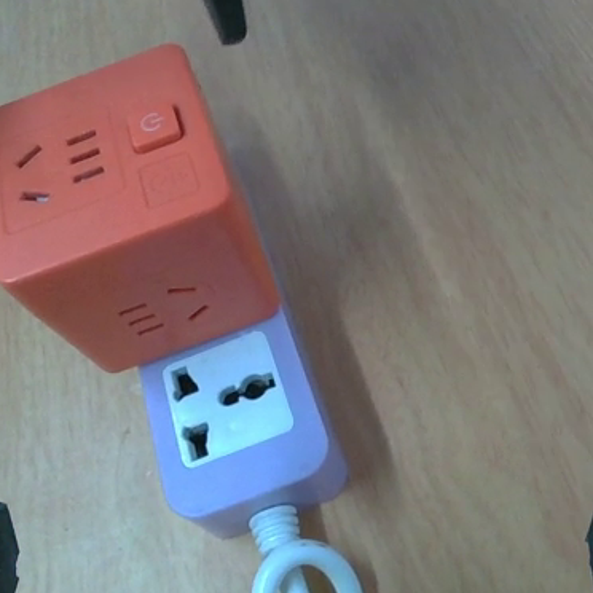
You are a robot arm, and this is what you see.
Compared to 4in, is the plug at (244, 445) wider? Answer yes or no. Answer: no
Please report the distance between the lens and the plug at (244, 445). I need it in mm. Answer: 175mm
